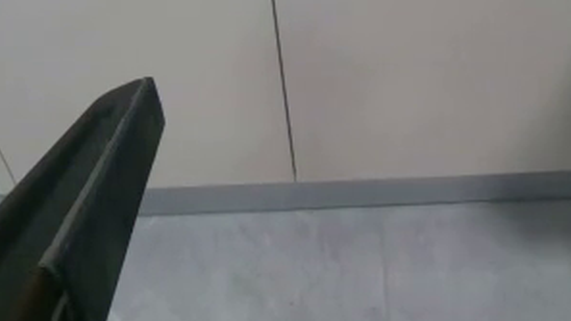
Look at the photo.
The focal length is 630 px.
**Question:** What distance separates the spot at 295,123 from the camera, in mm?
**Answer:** 874

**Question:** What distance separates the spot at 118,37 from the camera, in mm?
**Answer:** 786

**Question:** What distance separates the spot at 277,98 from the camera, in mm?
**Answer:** 845

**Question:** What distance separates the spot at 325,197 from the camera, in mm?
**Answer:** 1039

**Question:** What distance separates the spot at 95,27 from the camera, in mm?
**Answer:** 778

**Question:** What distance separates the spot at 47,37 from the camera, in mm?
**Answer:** 789

